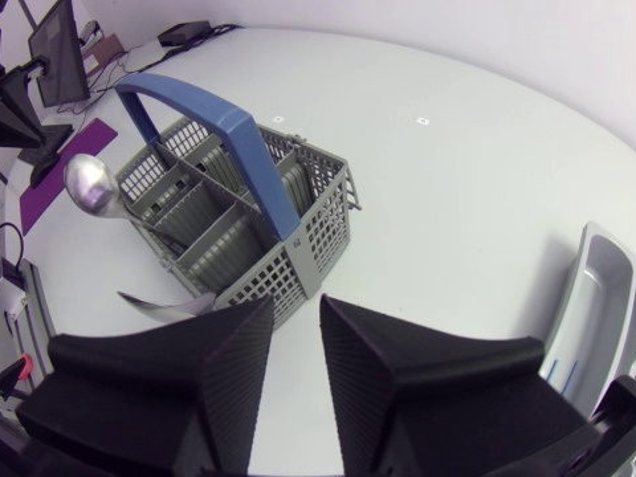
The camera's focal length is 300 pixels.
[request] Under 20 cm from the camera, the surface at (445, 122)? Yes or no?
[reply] No.
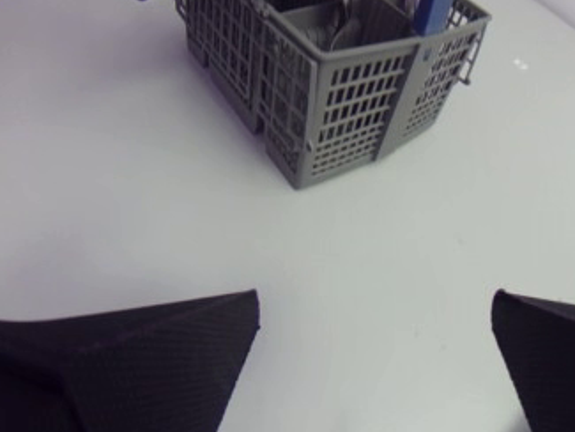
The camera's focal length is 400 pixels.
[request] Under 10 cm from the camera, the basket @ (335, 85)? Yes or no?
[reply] No.
